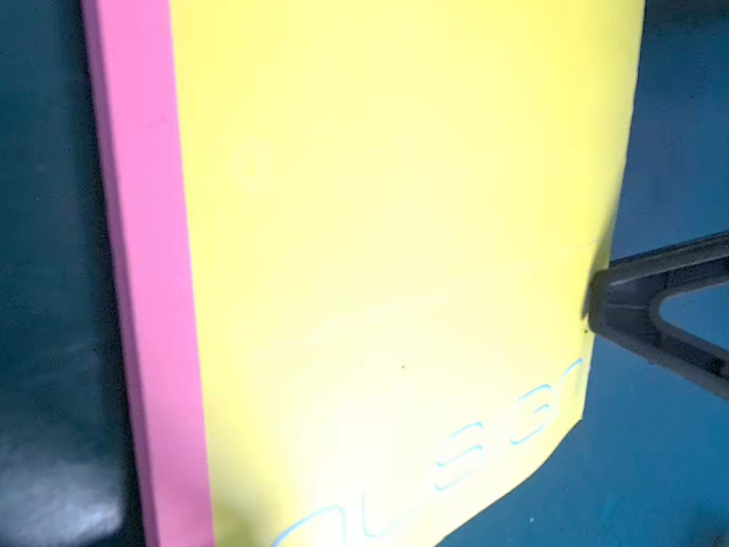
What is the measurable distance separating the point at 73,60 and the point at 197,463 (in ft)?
0.183

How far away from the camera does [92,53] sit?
0.214ft

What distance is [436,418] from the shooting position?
13.1 cm

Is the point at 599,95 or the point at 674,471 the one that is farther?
the point at 674,471

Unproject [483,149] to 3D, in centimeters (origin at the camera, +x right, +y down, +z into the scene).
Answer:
(2.2, -2.3, 12.5)

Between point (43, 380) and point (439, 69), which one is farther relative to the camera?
point (439, 69)

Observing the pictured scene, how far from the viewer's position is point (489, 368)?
145 millimetres

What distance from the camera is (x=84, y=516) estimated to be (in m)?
0.078

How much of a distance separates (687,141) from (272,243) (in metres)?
0.208

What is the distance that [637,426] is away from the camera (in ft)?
0.855

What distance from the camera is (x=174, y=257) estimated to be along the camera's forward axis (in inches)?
2.96

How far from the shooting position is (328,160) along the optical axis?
93mm

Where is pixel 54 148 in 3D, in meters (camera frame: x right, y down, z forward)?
(-0.039, -0.015, 0.066)

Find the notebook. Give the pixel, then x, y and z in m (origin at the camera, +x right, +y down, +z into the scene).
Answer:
(396, 92), at (0.004, -0.028, 0.102)

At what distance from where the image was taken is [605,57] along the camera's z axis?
0.167 metres

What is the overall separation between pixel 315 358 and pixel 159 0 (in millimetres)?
57

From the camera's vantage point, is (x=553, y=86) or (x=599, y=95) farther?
(x=599, y=95)
